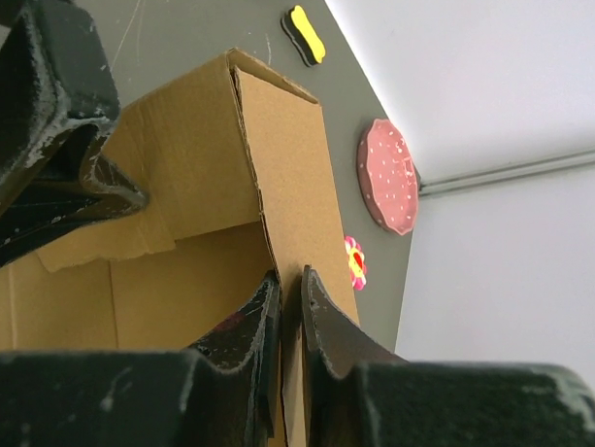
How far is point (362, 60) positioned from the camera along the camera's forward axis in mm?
659

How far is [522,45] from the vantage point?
0.575 metres

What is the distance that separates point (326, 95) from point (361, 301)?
29.6cm

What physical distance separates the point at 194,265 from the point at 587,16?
2.116 ft

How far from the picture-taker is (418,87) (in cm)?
68.4

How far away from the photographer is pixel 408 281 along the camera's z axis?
0.728 metres

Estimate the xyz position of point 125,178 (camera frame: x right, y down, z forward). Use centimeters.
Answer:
(-6.3, -1.6, 13.8)

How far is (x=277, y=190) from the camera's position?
5.47 inches

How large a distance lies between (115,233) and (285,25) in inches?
15.61

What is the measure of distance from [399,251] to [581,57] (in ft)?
1.322

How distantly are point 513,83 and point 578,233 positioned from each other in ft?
0.880

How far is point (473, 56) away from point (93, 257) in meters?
0.638

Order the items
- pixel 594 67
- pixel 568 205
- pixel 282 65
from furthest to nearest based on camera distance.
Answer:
pixel 568 205 → pixel 594 67 → pixel 282 65

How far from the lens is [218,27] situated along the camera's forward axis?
0.389 metres

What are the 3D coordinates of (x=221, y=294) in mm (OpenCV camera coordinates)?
(-36, 34, 183)

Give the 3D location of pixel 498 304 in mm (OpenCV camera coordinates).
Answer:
(322, 130, 602)

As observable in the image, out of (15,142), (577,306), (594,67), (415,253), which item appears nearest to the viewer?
(15,142)

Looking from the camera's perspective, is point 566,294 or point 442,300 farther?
point 442,300

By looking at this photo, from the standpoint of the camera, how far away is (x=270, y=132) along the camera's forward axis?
0.465 ft

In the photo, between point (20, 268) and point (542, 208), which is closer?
point (20, 268)

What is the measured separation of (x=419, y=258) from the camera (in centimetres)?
74.7

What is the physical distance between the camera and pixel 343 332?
8.6 cm

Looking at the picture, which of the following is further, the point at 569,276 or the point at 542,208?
the point at 542,208
